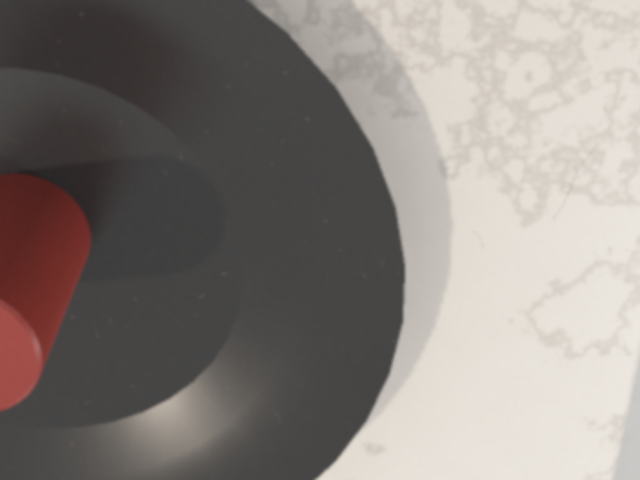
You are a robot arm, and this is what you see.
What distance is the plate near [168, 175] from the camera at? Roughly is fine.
24 cm.
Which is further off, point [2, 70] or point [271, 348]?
Point [271, 348].
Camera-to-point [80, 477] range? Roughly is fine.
29 cm.
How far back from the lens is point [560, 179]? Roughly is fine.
25 cm.
